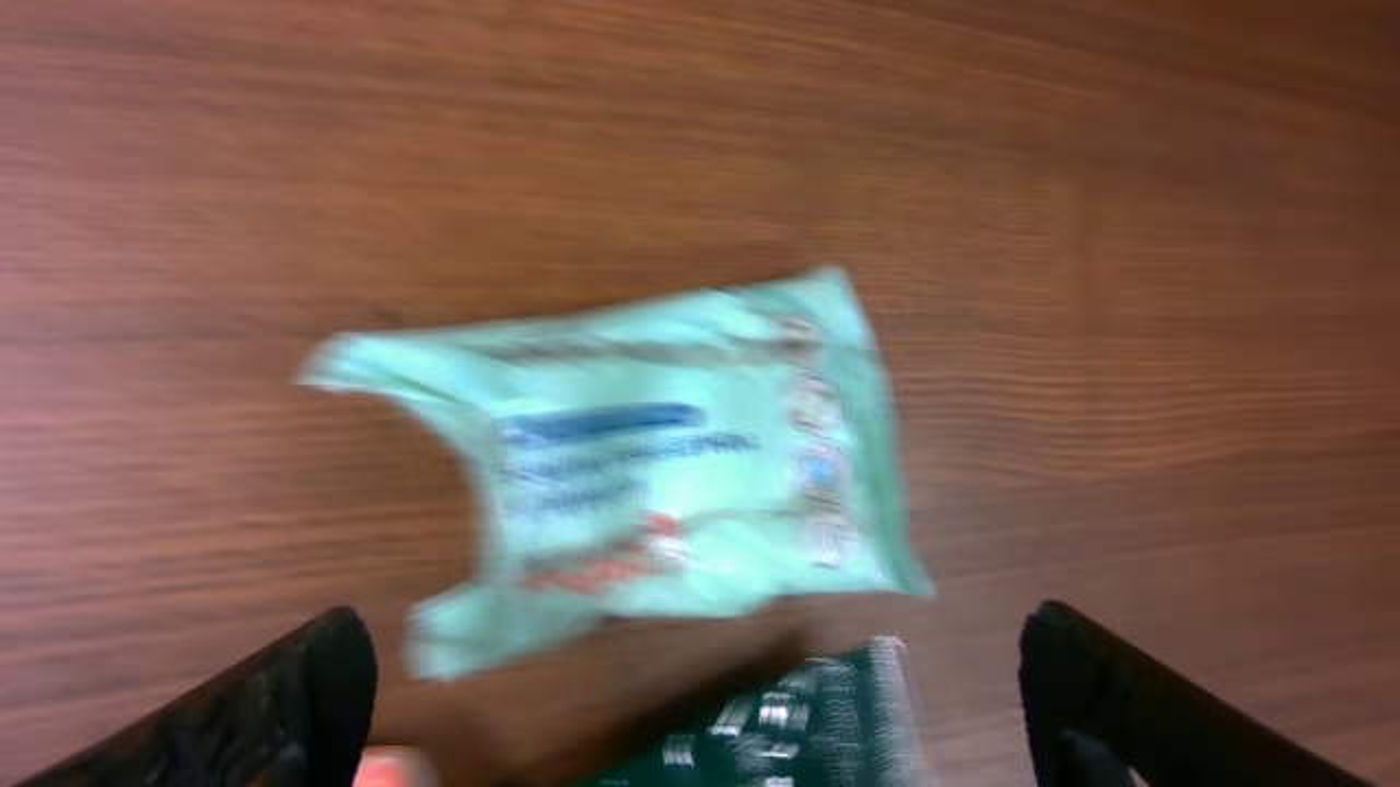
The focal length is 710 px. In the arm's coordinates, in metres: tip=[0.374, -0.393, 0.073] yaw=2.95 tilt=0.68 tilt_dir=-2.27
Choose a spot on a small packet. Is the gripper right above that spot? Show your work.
Small packet: pixel (760, 514)
Where the gripper would land: (595, 583)
Gap right in the picture ≈ 0.034 m
Gap up in the picture ≈ 0.015 m
Picture right, in the arm's axes = (cos(yaw), sin(yaw)) = (cos(2.95), sin(2.95)) = (-0.982, 0.190)
Picture up, in the arm's axes = (-sin(yaw), cos(yaw)) = (-0.190, -0.982)
Move = gap right * picture right + gap up * picture up = 0.034 * (-0.982, 0.190) + 0.015 * (-0.190, -0.982) = (-0.036, -0.008) m
Goal = tip + move = (0.374, -0.393) + (-0.036, -0.008) = (0.338, -0.401) m
Distance to move = sqrt((-0.036)^2 + (-0.008)^2) = 0.037 m
Lined up (within 0.02 m)? 0.037 >= 0.02, so no
